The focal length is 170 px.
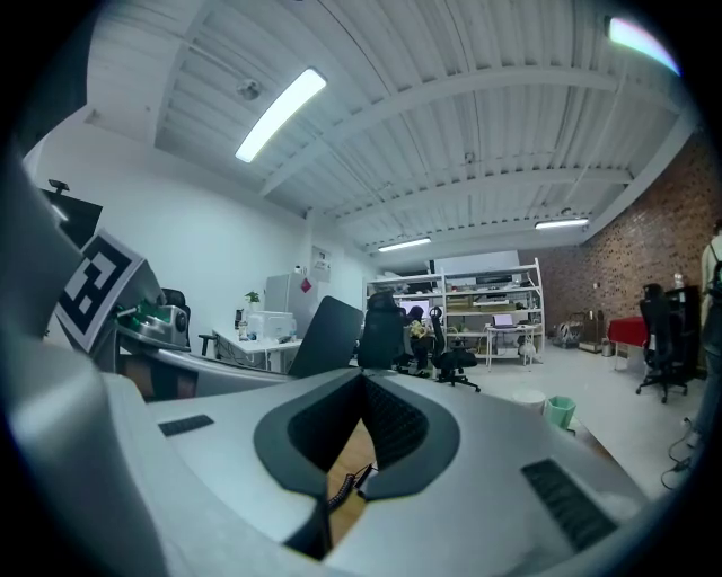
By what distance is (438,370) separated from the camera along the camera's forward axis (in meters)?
2.220

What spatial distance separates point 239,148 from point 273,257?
151.1cm

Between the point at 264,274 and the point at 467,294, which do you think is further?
the point at 467,294

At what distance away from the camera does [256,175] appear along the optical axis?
1950 mm

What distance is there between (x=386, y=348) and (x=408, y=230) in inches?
123.98

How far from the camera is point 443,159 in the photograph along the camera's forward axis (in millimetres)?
1702

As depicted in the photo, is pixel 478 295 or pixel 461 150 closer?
pixel 461 150

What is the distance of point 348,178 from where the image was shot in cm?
218.8

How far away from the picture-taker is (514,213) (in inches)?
96.71

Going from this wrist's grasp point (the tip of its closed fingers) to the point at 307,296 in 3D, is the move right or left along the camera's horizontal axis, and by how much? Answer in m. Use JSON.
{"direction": "left", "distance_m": 0.696}

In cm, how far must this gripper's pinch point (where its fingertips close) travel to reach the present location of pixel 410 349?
212.1

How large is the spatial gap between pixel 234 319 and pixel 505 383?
3.559 m

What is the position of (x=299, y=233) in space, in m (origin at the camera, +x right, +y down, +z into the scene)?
(-1.071, -0.899, 2.776)

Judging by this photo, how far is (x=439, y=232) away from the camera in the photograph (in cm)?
357.0

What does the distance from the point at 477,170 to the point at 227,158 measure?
10.730ft

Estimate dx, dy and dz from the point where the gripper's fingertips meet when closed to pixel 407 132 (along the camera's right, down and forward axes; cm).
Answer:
(49.2, -167.9, 130.5)

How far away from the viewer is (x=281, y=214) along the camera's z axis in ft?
8.174

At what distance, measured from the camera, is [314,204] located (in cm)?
277.0

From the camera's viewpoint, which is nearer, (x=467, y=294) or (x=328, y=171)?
(x=328, y=171)

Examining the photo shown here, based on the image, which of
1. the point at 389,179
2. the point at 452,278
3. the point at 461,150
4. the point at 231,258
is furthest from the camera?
the point at 452,278

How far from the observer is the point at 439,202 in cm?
257.5

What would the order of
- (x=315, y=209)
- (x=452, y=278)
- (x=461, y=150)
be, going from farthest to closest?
(x=452, y=278)
(x=315, y=209)
(x=461, y=150)

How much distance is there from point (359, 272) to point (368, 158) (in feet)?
8.326

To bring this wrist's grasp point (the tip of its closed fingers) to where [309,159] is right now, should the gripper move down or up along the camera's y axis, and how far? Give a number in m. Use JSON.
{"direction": "up", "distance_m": 1.447}

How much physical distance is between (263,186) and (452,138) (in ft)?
8.449

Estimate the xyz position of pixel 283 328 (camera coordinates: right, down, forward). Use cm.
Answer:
(-68.5, 37.4, 140.2)

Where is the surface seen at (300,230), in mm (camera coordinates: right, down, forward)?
(-1060, -966, 2795)
